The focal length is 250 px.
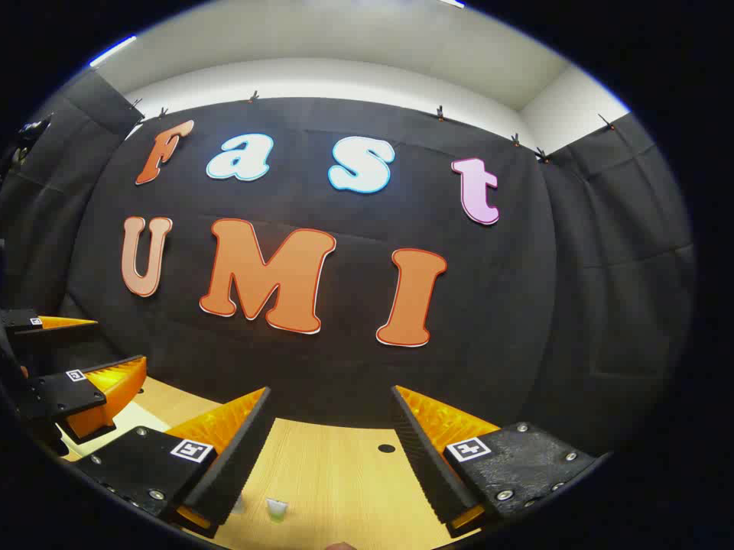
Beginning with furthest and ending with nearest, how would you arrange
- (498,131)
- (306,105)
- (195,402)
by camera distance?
(498,131) > (306,105) > (195,402)

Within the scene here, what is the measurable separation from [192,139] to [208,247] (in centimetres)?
53.5

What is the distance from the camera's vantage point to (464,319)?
71.2cm

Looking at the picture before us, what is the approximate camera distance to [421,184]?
0.70 m

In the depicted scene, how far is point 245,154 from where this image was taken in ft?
2.12

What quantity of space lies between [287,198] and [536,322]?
0.99m

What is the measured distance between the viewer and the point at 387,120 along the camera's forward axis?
0.71 metres

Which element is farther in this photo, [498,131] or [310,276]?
[498,131]

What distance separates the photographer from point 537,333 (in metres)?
0.76

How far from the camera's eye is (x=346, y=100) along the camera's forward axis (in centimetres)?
70.4

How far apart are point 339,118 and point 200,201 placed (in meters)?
0.56

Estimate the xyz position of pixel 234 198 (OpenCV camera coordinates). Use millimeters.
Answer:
(-388, -266, 629)

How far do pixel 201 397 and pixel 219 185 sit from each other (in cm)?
81.6

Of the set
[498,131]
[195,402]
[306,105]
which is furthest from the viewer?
[498,131]

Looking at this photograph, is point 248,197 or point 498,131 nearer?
point 248,197

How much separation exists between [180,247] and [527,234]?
1.18m

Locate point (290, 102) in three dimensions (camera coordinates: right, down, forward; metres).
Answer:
(-0.251, -0.748, 0.679)

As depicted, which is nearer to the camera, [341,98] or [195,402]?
[195,402]

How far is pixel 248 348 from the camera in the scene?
24.38 inches

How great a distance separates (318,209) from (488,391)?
0.90 metres

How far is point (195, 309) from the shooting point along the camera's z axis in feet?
1.95

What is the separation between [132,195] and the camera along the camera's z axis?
564 mm

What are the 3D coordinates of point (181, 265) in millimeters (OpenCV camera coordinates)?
(-554, -38, 590)
